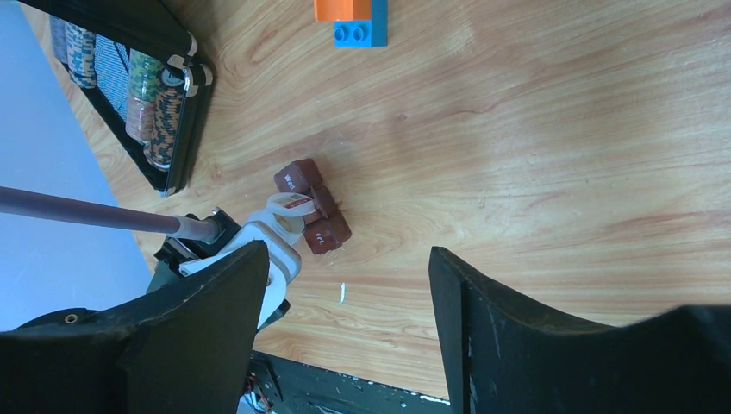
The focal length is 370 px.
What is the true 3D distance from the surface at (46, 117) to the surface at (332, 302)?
Close to 69.9 centimetres.

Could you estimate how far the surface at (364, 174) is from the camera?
Roughly 31.1 centimetres.

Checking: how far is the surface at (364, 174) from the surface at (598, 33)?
Straight line: 18.3 centimetres.

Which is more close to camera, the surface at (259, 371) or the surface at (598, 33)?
The surface at (598, 33) is the nearer one.

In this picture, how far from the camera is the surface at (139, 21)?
Estimated at 29.0 centimetres.

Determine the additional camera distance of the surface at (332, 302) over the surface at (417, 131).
Around 13.9 centimetres deeper.

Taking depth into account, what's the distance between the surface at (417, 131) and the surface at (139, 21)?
That's roughly 23.7 centimetres.

